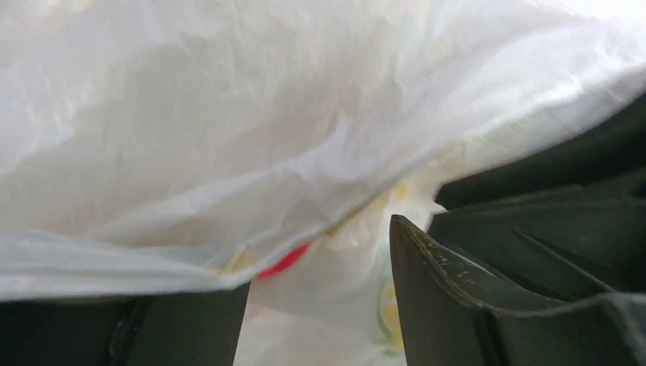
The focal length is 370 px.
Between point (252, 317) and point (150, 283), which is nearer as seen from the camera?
point (150, 283)

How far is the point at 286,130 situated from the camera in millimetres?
215

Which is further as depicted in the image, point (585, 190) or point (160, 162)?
point (160, 162)

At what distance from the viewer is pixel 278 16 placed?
0.724ft

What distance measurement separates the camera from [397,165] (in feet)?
0.737

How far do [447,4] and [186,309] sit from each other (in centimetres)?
26.0

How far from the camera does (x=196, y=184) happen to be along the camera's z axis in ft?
0.660

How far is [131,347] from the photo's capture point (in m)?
0.061

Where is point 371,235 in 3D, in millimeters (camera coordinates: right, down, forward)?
(29, 31, 222)

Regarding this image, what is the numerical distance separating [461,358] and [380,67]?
0.199 meters

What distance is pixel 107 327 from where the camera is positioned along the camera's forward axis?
0.054 metres

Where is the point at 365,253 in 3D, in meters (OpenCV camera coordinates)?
(0.025, 0.041, 0.219)

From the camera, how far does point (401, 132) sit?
22.4 centimetres

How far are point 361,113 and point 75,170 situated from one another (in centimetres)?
15.2

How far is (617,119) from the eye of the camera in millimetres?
155

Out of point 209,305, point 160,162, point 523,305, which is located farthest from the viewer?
point 160,162

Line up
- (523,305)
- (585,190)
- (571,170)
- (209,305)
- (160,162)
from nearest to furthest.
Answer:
(523,305) → (209,305) → (585,190) → (571,170) → (160,162)

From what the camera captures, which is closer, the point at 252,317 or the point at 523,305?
the point at 523,305

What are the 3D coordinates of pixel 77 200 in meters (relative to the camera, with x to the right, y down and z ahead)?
(-0.118, 0.008, 0.183)

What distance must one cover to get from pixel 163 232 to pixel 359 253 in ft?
0.351

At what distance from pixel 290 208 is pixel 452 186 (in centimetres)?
8.7

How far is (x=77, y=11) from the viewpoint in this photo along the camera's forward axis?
7.53 inches

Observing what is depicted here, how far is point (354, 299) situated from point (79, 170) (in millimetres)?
157
